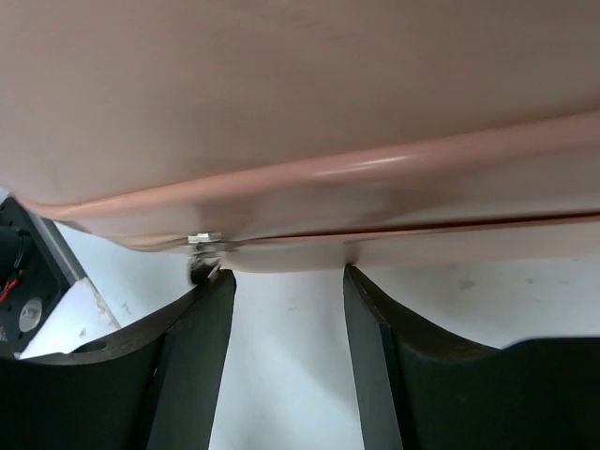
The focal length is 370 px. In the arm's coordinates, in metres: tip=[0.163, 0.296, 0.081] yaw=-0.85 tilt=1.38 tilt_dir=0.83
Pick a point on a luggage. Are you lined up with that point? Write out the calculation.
Luggage: at (281, 94)
Spot straight below the gripper: (288, 275)
Offset right in the image: about 0.045 m
Offset up in the image: about -0.001 m
Image right, in the arm's axes = (cos(yaw), sin(yaw)) = (cos(-0.85), sin(-0.85)) = (0.660, -0.751)
Image up, in the arm's axes = (-sin(yaw), cos(yaw)) = (0.751, 0.660)
Move = offset right * image right + offset up * image up = 0.045 * (0.660, -0.751) + (-0.001) * (0.751, 0.660) = (0.029, -0.034) m
Target = tip + move = (0.163, 0.296) + (0.029, -0.034) = (0.192, 0.262) m
Length of the move = sqrt(0.029^2 + (-0.034)^2) = 0.045 m
Lined up (within 0.02 m)? 0.045 >= 0.02, so no
